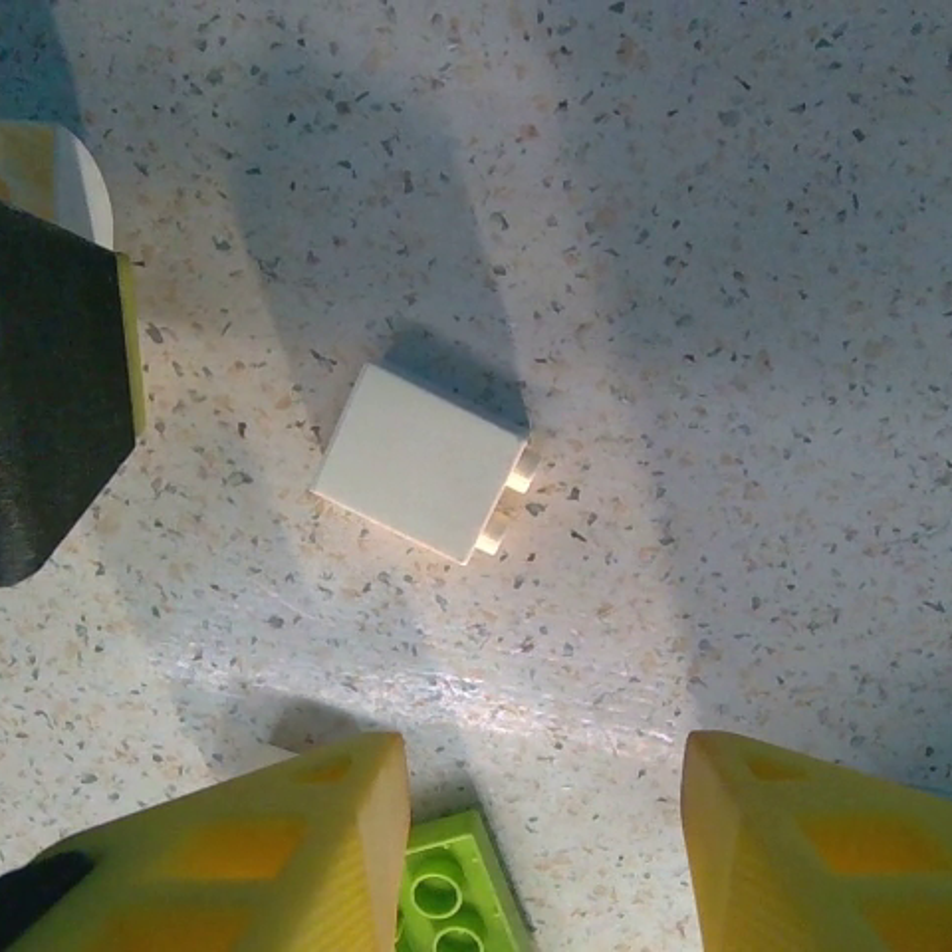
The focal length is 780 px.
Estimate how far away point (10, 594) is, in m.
0.195
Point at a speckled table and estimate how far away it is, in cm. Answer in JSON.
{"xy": [887, 298], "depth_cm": 16.9}
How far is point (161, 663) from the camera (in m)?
0.196
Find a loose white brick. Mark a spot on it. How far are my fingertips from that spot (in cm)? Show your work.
Where the fingertips would meet: pixel (543, 772), depth ≈ 9.3 cm
Loose white brick: pixel (421, 461), depth ≈ 16.6 cm
Forward = object depth - fingertip depth = 16.6 - 9.3 = 7.3 cm
Right of the fingertips ≈ -2.5 cm
Down from the fingertips ≈ -3.9 cm
Distance = sqrt(forward^2 + right^2 + down^2) = sqrt(7.3^2 + (-2.5)^2 + (-3.9)^2) = 8.6 cm
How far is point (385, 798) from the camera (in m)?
0.082
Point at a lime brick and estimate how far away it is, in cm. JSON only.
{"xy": [457, 909], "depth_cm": 19.3}
